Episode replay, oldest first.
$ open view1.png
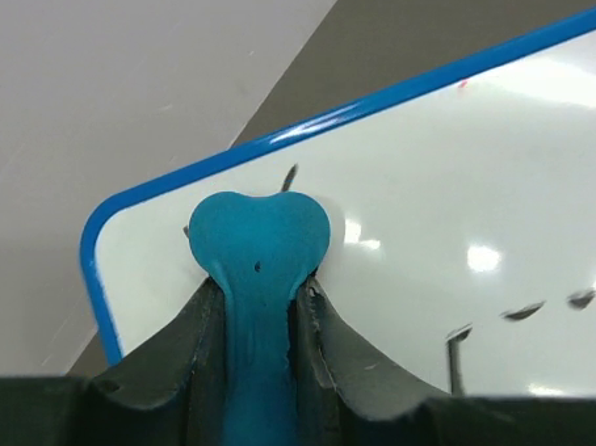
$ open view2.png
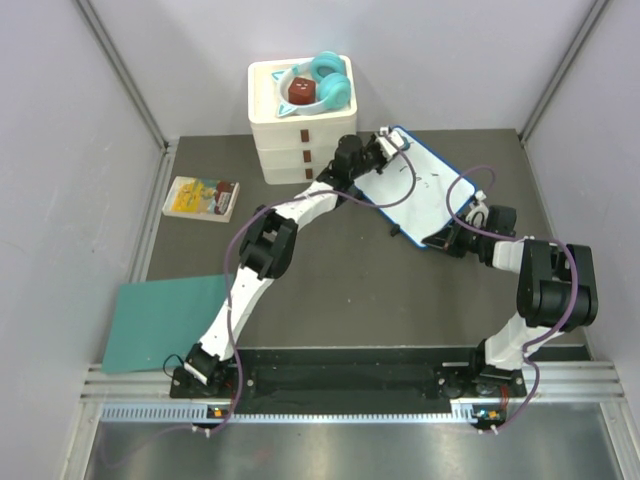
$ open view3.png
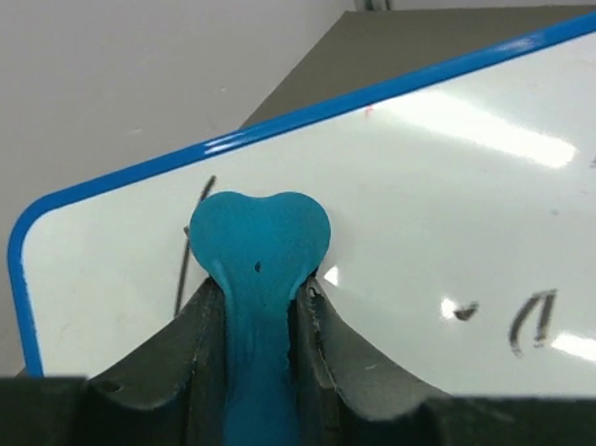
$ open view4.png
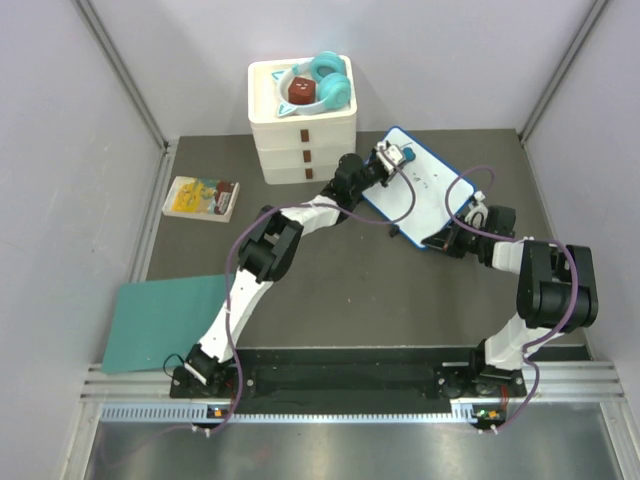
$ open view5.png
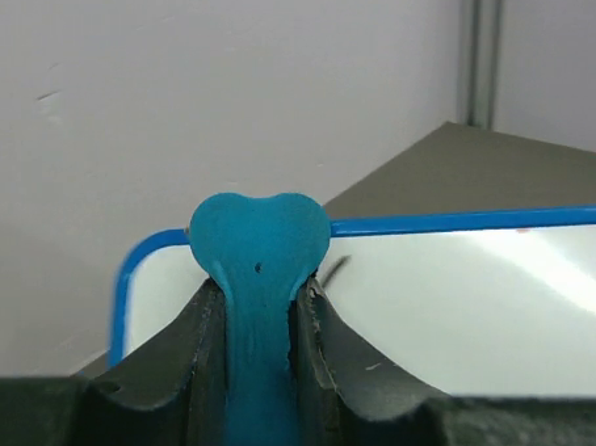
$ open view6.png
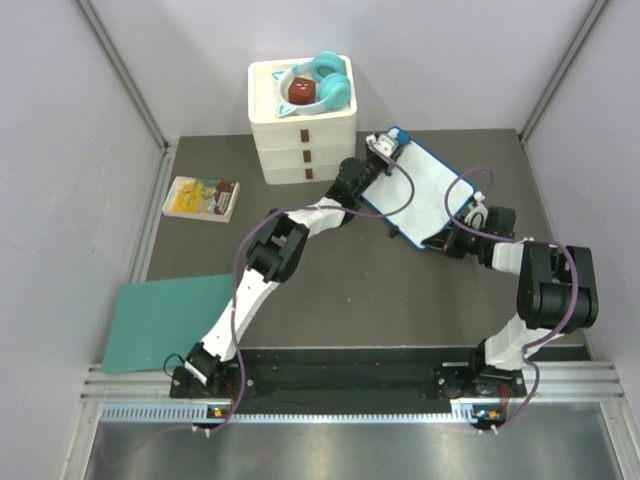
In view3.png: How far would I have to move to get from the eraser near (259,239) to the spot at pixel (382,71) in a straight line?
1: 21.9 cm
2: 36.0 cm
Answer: 2
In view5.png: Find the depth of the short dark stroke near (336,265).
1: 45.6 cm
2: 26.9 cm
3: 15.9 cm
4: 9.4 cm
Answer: 3
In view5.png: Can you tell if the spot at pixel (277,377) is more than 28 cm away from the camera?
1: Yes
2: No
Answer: 2
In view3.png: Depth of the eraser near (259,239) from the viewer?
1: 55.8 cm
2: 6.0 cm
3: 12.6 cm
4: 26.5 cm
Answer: 3
